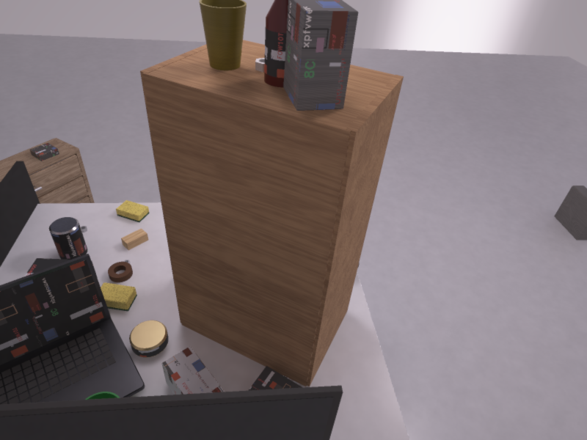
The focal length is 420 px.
Q: Compute the depth of pixel (230,282) in camera coordinates. Answer in centimetres. Answer in JSON.
A: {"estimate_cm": 84.8}
Q: Estimate the camera's range to the cup at (224,31). Answer in centimetres. Answer in JSON.
A: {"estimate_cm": 63.5}
Q: In this picture, how far from the camera is the can at (149,339) (centimetres)? Answer in JSON.
A: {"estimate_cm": 96.6}
Q: Need to know how much deeper pixel (547,383) is than pixel (193,320). Answer in centimetres. Answer in JSON.
A: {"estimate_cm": 77.8}
